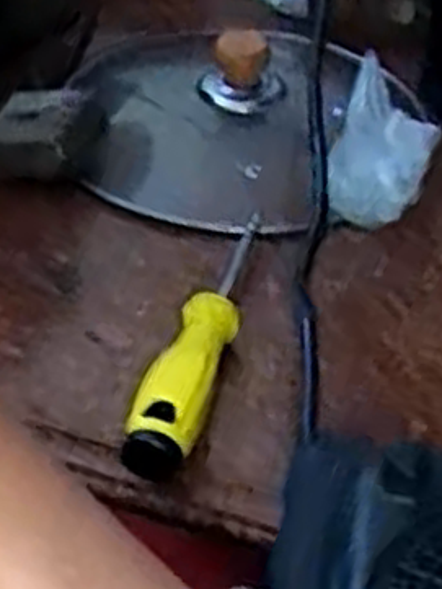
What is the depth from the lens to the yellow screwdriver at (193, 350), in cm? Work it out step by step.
Edge pixels: (255, 214), (154, 483)
Actual size parallel to the image plane ≈ 14.3 cm
Size in the image = √((255 - 154)² + (483 - 214)²) = 287 px
Focal length ≈ 1100 px
Distance from the camera = focal length · actual size / size in the image = 1100 · 14.3 / 287 = 54.8 cm
